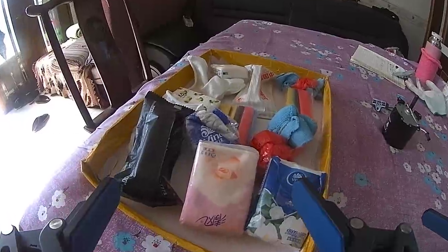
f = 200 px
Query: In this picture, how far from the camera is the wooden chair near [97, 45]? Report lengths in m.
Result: 0.656 metres
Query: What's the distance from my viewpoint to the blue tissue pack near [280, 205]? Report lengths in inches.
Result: 5.9 inches
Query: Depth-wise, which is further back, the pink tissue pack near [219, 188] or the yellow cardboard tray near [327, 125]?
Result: the yellow cardboard tray
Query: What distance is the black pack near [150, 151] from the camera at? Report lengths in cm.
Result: 18.4 centimetres
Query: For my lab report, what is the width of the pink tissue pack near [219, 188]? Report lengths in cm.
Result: 5.5 centimetres
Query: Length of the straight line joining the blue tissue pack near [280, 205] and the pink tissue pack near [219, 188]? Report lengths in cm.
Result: 5.3 centimetres
